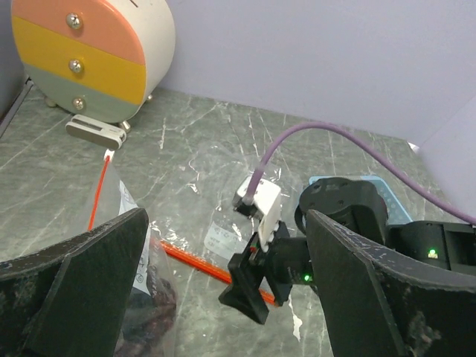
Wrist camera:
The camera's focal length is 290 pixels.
I want to know how far the white label at column 222, row 242 is from the camera. Tell me briefly. The camera is 517 millimeters from the white label at column 222, row 242.
What's the lateral misalignment of the white label at column 222, row 242 relative to the jaws? Tell me briefly. 30 millimeters left.
